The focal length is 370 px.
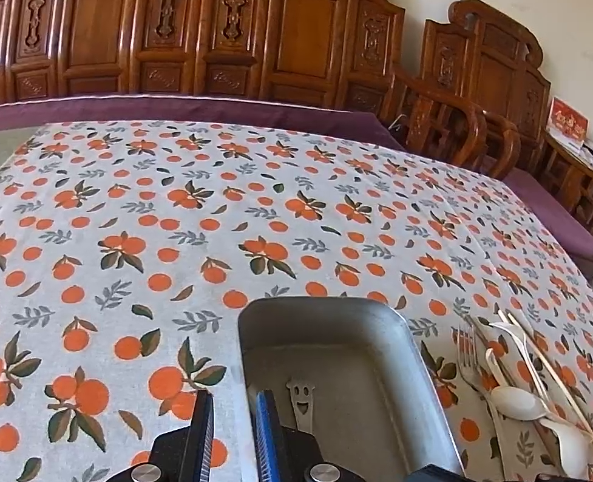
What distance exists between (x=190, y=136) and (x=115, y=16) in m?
0.864

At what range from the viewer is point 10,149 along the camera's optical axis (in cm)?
46.6

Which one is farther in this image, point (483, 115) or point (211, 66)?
point (211, 66)

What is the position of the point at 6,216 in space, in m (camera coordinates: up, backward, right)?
(0.044, -0.334, -0.325)

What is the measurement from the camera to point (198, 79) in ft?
3.799

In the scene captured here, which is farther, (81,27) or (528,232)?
(81,27)

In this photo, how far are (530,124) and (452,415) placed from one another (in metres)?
1.654

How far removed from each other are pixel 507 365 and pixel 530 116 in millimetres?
1561

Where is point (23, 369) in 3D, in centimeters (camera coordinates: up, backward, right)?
(-8.6, -20.4, -19.5)

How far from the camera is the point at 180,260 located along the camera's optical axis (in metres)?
0.332

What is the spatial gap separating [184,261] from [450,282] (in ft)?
0.964

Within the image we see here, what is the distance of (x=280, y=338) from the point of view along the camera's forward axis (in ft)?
0.882

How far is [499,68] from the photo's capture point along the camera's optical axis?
130.3 centimetres

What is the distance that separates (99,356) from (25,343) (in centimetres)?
6.6

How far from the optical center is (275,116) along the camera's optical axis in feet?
3.548

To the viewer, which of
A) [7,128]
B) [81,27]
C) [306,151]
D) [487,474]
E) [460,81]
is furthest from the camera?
[460,81]

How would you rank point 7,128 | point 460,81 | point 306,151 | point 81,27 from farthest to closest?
point 460,81
point 81,27
point 7,128
point 306,151

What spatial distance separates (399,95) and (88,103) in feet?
3.367

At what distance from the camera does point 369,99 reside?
129.5cm

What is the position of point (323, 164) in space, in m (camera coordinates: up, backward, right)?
(0.119, -0.576, 0.043)

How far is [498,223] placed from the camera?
1.953 ft

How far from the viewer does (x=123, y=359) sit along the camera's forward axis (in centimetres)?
23.6

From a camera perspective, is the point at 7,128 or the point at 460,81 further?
the point at 460,81
